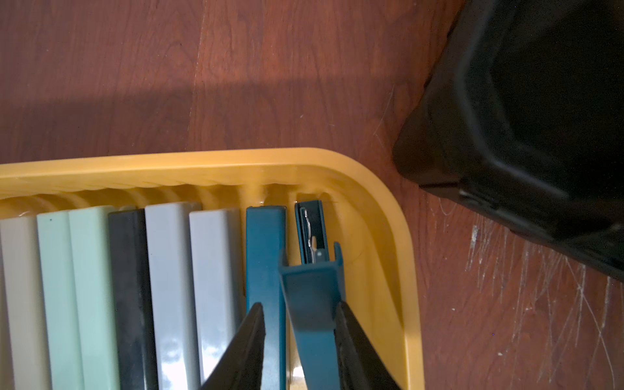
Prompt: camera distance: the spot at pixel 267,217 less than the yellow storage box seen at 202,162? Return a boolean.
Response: False

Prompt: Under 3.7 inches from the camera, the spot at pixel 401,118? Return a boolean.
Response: False

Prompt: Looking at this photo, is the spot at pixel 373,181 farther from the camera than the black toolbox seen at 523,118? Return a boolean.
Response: True

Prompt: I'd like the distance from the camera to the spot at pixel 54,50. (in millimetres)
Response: It's roughly 202 millimetres from the lens.

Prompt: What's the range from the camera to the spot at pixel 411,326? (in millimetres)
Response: Looks like 102 millimetres.

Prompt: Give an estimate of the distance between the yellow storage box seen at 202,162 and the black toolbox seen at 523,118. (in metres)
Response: Around 0.122 metres.

